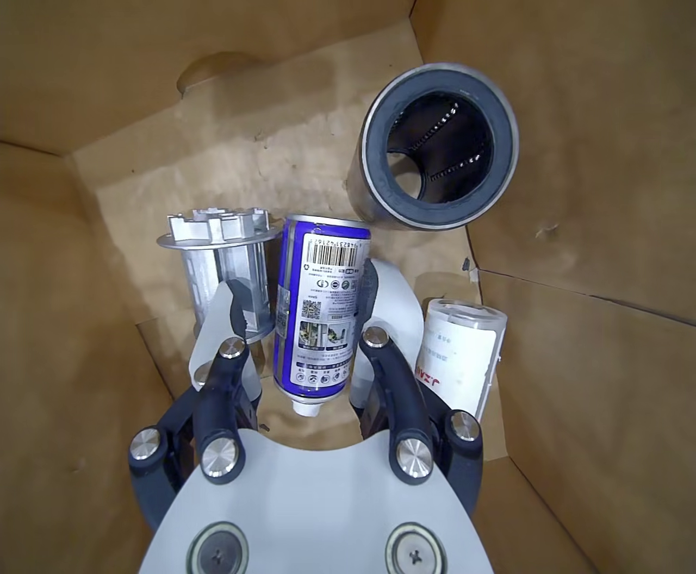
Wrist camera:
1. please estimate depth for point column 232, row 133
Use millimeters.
I'd estimate 147 millimeters.
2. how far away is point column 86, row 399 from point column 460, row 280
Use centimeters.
I get 21.3 centimeters.
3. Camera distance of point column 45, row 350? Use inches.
Roughly 4.6 inches from the viewpoint.
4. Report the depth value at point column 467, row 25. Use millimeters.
96 millimeters, roughly.
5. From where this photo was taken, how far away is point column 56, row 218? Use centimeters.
The camera is 13.9 centimeters from point column 56, row 218.
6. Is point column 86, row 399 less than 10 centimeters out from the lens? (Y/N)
N
